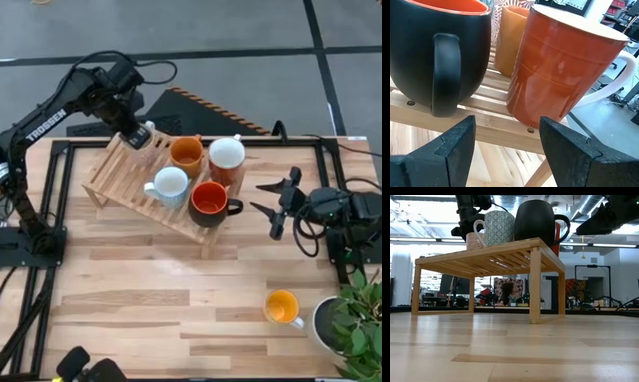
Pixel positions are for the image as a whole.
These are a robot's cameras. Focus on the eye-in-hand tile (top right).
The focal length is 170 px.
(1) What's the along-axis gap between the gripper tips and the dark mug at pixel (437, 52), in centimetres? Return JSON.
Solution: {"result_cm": 2.4}
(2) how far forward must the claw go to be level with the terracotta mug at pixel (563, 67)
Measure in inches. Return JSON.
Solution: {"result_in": 2.2}
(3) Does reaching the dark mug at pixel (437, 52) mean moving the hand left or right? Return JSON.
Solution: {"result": "left"}
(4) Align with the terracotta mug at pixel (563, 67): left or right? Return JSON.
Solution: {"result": "right"}
